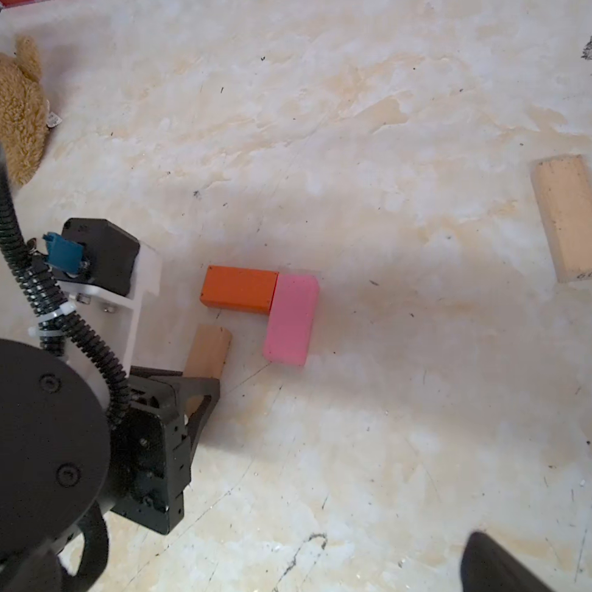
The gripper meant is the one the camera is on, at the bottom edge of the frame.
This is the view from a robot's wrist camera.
Input: how far left or right do the fingers have to go to be in line with the loose tan block at (x=571, y=225)
Tell me briefly.
Output: 7.6 inches to the right, more or less.
Input: Along the approach direction, how far is the loose tan block at (x=571, y=225) past the fingertips? Tell me briefly.
Output: About 7.4 inches.
